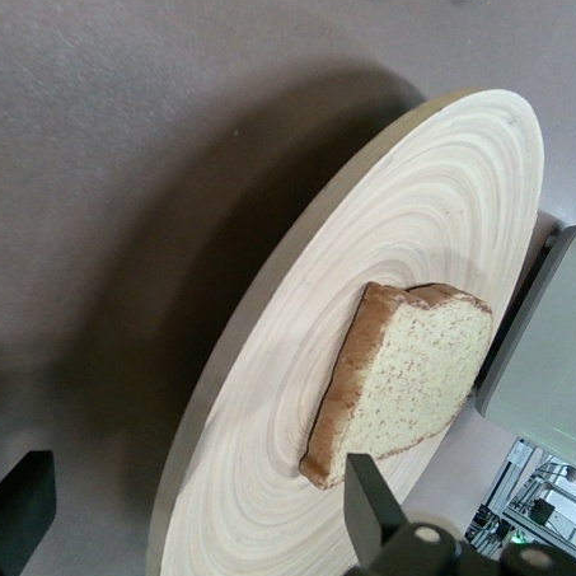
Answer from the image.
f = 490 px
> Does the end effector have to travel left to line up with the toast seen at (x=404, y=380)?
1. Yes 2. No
2
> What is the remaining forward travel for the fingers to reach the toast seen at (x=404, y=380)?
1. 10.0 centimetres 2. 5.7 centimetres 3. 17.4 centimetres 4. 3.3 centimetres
1
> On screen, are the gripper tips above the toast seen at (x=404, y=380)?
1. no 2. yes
1
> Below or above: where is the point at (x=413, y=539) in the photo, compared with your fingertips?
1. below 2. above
1
